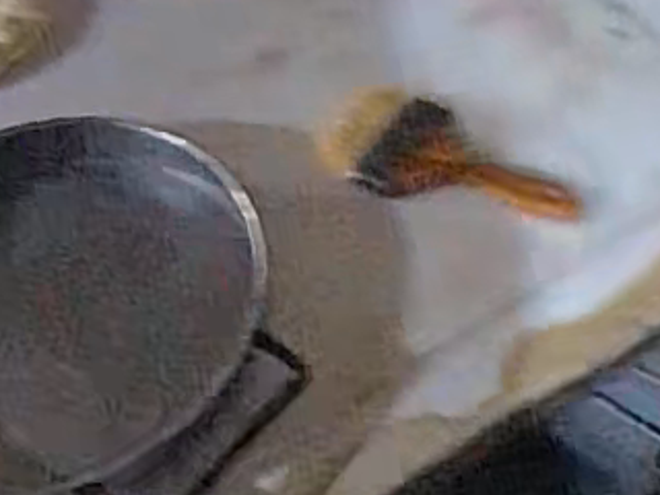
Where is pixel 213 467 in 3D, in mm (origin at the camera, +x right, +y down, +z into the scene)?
(-76, 144, 764)

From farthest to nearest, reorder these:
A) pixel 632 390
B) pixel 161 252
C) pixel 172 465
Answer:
pixel 632 390, pixel 161 252, pixel 172 465

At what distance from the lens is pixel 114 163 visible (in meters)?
0.876

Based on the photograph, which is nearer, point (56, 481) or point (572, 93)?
point (56, 481)

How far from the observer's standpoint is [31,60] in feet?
3.327

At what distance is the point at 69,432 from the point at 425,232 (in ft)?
0.964

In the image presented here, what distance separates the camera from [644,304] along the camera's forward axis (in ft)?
2.632

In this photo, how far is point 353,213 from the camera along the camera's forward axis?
35.00 inches

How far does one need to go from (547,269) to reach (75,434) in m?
0.352

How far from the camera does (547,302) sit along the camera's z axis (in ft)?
2.677

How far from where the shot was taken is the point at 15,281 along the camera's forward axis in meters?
0.845

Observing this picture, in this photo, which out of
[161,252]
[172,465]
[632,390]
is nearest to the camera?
[172,465]

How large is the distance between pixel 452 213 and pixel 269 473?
249mm

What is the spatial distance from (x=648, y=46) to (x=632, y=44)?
0.076 feet

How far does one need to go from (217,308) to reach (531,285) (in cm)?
22.8

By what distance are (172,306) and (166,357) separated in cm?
3.9

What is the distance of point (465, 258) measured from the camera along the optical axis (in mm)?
857

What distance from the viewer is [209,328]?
823 mm

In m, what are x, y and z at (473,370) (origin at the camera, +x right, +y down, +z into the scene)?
(0.101, 0.086, 0.807)

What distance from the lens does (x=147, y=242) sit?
2.820 ft

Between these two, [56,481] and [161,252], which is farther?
[161,252]

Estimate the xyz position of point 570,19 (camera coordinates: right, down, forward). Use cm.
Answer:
(21.5, -20.4, 101.4)

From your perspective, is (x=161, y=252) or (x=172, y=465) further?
(x=161, y=252)
